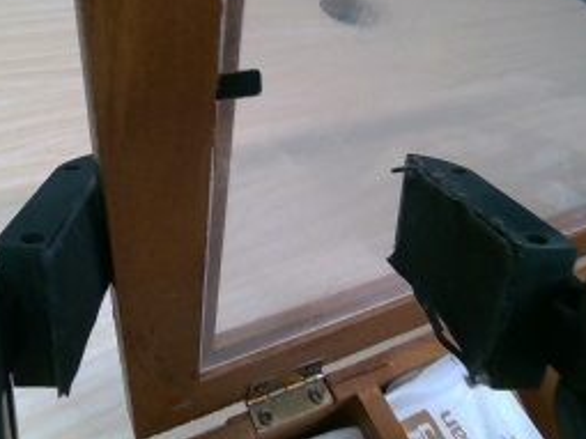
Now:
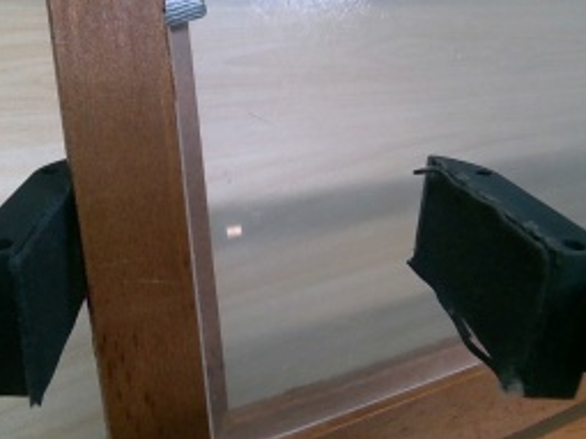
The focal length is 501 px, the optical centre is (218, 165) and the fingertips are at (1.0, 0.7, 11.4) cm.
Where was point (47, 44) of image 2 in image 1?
[56, 121]
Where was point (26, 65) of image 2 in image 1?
[39, 139]
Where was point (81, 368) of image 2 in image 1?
[103, 348]
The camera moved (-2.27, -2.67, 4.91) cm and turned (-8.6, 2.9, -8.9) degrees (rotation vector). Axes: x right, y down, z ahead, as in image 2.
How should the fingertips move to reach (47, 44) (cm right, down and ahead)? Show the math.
Match in image 1: (56, 121)
Lens distortion: small
With the camera's turn undone = (56, 121) rotated by (8.6, -2.9, 8.9) degrees = (38, 14)
Parallax in y = 14 - 44 = -30 px
Pixels from centre = 14 - 165 = -151 px
Depth = (focal length * move down - pixels from centre * move ahead) / parallax = (501 * (-2.67) - (-151) * 4.91) / (-30) = (-1337.67 - (-741.41)) / (-30) = -596.26 / (-30) = 19.9 cm
Right of the camera = (x - centre x) * depth / focal length = (47 - 218) * 19.9 / 501 = -6.8 cm
Down from the camera = (y - centre y) * depth / focal length = (44 - 165) * 19.9 / 501 = -4.8 cm
From the fingertips = (right, down, depth) - fingertips = (-6.8, -4.8, 19.9) - (1.0, 0.7, 11.4) = (-7.8, -5.5, 8.5) cm
Between the fingers? no
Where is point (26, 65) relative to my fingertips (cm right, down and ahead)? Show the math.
Match in image 1: (39, 139)
Lens distortion: small
With the camera's turn undone = (39, 139) rotated by (8.6, -2.9, 8.9) degrees = (18, 30)
Parallax in y = 30 - 65 = -35 px
Pixels from centre = 30 - 165 = -135 px
Depth = (focal length * move down - pixels from centre * move ahead) / parallax = (501 * (-2.67) - (-135) * 4.91) / (-35) = (-1337.67 - (-662.85)) / (-35) = -674.82 / (-35) = 19.3 cm
Right of the camera = (x - centre x) * depth / focal length = (26 - 218) * 19.3 / 501 = -7.4 cm
Down from the camera = (y - centre y) * depth / focal length = (65 - 165) * 19.3 / 501 = -3.9 cm
From the fingertips = (right, down, depth) - fingertips = (-7.4, -3.9, 19.3) - (1.0, 0.7, 11.4) = (-8.4, -4.6, 7.9) cm
Between the fingers? no
